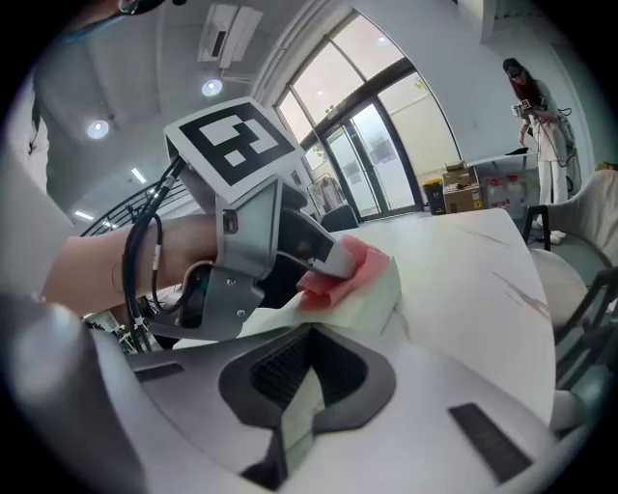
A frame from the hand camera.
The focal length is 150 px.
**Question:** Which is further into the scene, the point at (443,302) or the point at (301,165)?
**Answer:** point at (301,165)

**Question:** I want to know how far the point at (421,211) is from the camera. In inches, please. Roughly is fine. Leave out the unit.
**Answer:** 90

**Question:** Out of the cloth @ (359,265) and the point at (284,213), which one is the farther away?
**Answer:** cloth @ (359,265)

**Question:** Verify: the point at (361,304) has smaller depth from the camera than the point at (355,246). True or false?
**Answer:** True

